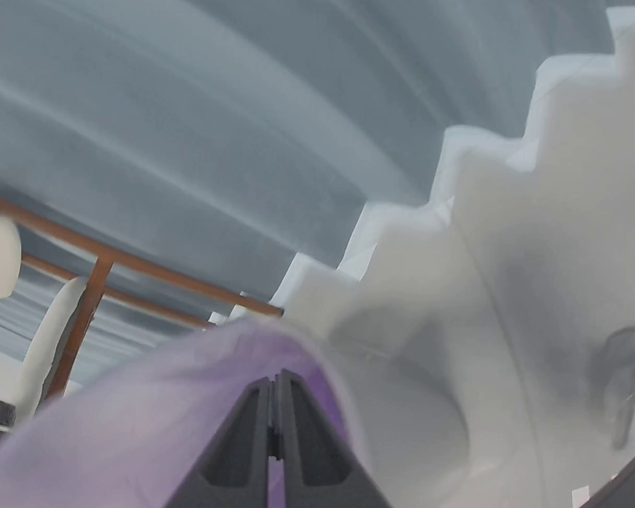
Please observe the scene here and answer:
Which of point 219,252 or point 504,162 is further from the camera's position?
point 219,252

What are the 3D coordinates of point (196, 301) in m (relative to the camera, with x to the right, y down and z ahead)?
(-0.308, 0.125, 0.648)

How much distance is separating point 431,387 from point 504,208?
0.783 feet

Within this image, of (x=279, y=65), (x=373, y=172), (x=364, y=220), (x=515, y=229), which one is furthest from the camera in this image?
(x=364, y=220)

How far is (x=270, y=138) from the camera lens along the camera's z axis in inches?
14.27

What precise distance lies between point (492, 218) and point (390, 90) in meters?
0.207

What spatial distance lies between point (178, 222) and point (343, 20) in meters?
0.406

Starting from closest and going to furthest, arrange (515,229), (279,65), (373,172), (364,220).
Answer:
(279,65) → (515,229) → (373,172) → (364,220)

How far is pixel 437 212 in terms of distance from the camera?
0.399 meters

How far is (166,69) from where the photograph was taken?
0.865 ft

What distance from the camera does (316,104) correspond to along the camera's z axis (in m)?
0.271

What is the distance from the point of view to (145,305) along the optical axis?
67.1 cm

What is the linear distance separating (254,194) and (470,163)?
0.325 meters

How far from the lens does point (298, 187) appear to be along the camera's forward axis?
40.4 cm

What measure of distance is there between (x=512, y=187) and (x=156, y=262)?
572 mm

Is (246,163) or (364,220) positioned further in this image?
(364,220)

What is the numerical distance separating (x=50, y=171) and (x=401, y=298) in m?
0.596

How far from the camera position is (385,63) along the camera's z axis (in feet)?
0.945

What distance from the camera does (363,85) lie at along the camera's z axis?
276 mm

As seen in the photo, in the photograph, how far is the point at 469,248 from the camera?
33.9 centimetres

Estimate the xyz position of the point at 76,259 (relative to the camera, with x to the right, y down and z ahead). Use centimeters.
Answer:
(-58.7, 1.9, 50.9)

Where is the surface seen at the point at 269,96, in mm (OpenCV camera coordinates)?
(-50, -178, 275)

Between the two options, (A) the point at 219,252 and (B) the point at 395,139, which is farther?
(A) the point at 219,252
